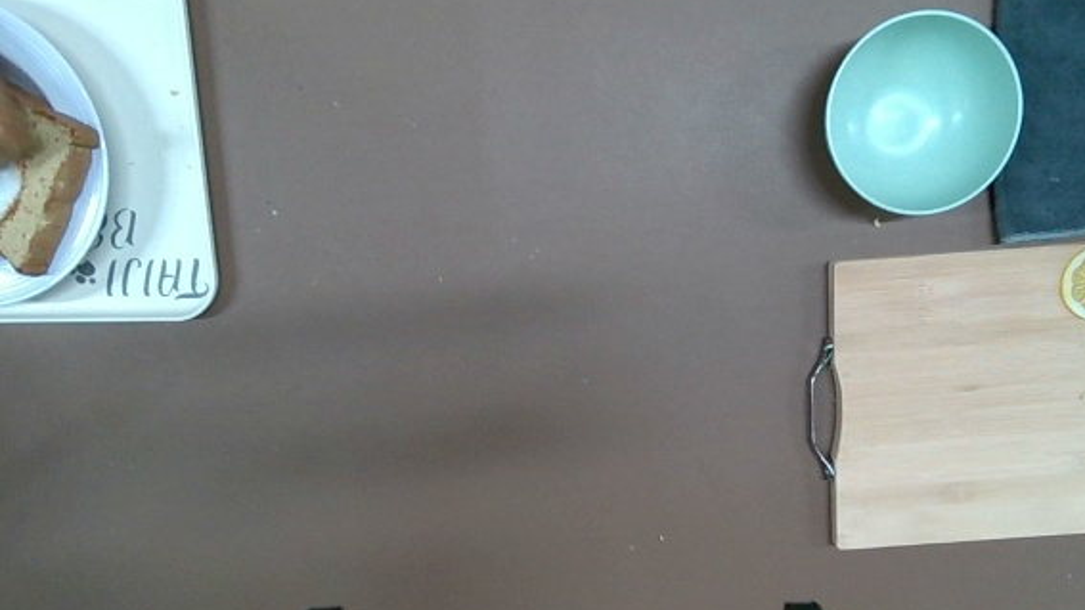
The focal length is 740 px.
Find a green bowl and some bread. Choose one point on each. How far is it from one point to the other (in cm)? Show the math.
Green bowl: pixel (925, 106), depth: about 53.5 cm
Bread: pixel (35, 218), depth: about 53.0 cm
Difference across the image: about 65.0 cm
Depth difference = 53.5 - 53.0 = 0.5 cm
Straight-line distance = sqrt(difference across the image^2 + depth difference^2) = sqrt(65.0^2 + 0.5^2) = 65.0 cm
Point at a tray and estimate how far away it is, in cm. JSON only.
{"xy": [108, 8], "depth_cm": 53.3}
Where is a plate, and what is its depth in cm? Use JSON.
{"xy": [31, 62], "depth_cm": 53.1}
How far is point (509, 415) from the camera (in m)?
0.59
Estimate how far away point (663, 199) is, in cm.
56.0
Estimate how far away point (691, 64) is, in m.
0.54
